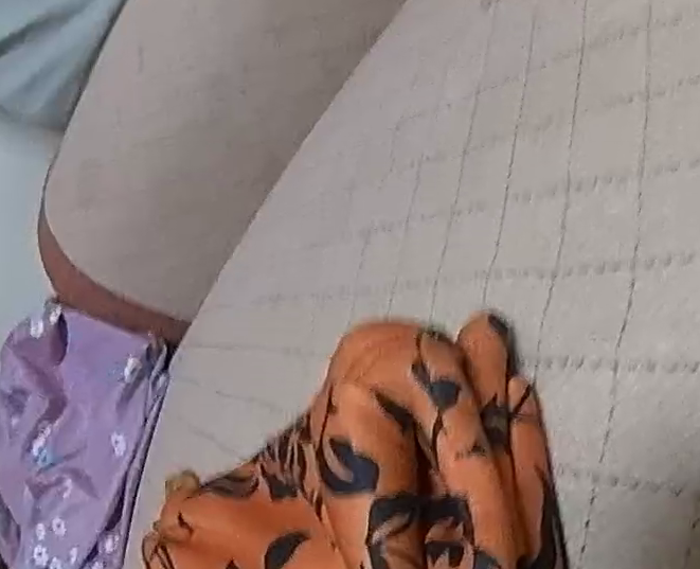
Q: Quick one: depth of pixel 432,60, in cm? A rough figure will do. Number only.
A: 42
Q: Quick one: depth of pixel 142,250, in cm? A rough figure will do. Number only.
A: 66
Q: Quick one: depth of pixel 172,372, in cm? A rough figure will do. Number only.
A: 67
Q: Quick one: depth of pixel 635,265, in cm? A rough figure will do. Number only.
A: 21
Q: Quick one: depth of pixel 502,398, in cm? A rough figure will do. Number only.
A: 21
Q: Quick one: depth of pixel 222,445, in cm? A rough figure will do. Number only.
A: 46
